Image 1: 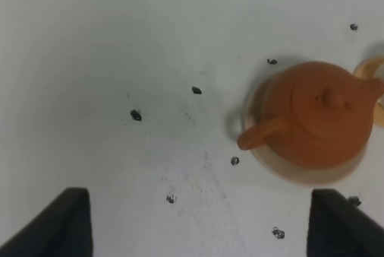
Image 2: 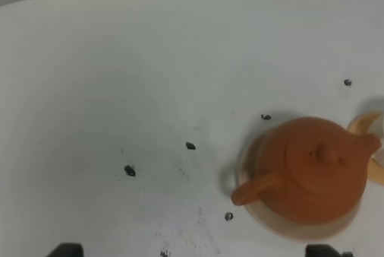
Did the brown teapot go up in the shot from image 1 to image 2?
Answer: No
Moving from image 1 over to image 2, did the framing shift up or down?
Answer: Up
